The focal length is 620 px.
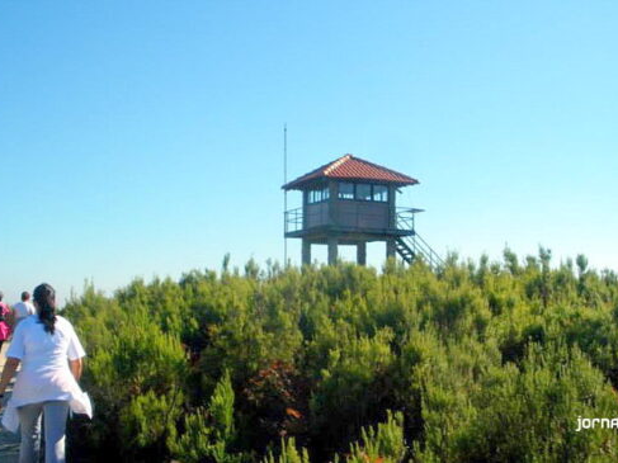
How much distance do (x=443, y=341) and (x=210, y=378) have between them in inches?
113

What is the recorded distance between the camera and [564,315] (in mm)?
7601

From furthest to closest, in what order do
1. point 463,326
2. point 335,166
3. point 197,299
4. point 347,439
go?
point 335,166, point 197,299, point 463,326, point 347,439

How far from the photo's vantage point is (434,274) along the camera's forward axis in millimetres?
10857

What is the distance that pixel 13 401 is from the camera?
626 centimetres

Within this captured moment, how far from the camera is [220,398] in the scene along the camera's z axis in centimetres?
661

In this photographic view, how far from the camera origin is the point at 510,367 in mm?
5669

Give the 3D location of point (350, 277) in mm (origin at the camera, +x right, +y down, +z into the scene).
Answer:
(770, 839, 11295)

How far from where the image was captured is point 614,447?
14.1 ft

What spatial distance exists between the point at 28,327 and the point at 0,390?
27.1 inches

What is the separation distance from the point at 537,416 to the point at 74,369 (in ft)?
15.2

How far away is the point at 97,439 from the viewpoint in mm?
7294

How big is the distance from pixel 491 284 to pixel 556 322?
83.7 inches

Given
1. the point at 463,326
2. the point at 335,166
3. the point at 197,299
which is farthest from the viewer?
the point at 335,166

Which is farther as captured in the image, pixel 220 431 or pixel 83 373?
pixel 83 373

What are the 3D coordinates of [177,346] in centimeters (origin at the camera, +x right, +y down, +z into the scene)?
(-166, 145, 787)

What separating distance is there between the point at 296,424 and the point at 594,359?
3250 millimetres

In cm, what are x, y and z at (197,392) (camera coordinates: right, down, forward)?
(-136, 197, 762)

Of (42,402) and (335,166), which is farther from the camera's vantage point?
(335,166)

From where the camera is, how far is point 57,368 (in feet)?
20.7

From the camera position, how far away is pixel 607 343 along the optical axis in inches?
269

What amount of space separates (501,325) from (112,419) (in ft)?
15.8

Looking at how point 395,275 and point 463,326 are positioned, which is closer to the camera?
point 463,326
